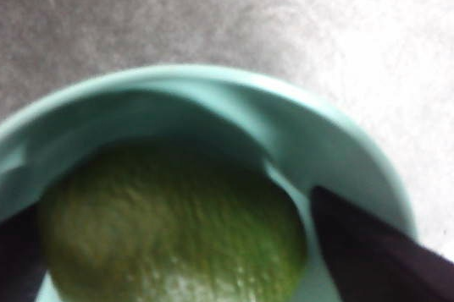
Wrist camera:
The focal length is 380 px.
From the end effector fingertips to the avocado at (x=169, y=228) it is 3.0 cm.
